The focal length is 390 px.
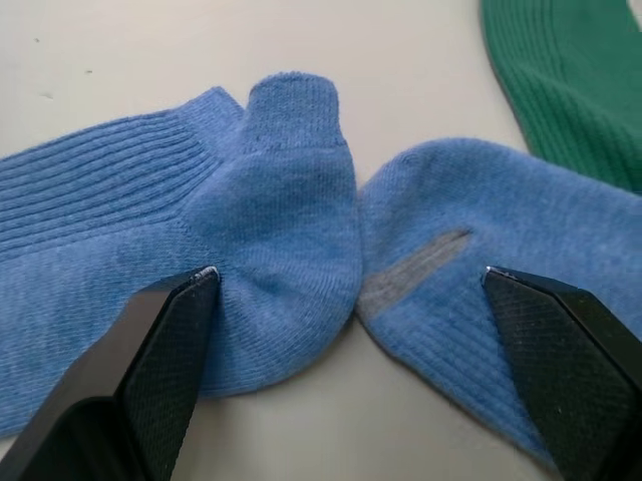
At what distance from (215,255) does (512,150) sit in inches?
3.74

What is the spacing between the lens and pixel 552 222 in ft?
0.372

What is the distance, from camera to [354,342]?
9.7cm

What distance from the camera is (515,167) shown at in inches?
4.72

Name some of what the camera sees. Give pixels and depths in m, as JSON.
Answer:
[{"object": "green sock", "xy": [571, 80], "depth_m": 0.155}]

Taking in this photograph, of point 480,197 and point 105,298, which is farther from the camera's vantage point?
point 480,197

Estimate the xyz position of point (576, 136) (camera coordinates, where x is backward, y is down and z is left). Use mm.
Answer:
(-135, -35, -89)

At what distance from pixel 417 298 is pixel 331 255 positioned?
0.082 ft

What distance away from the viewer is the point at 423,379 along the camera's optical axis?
9.4 cm

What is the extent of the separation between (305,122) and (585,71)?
0.131m

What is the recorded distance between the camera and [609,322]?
0.221ft

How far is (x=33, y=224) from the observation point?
0.344 feet

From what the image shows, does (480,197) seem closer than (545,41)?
Yes

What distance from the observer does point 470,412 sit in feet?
0.297

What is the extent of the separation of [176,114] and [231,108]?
0.018 m

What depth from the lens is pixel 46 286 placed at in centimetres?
9.6

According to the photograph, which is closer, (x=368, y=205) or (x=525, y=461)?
(x=525, y=461)

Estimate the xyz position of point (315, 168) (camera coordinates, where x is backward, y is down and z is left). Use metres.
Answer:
(-0.101, -0.018, 0.001)
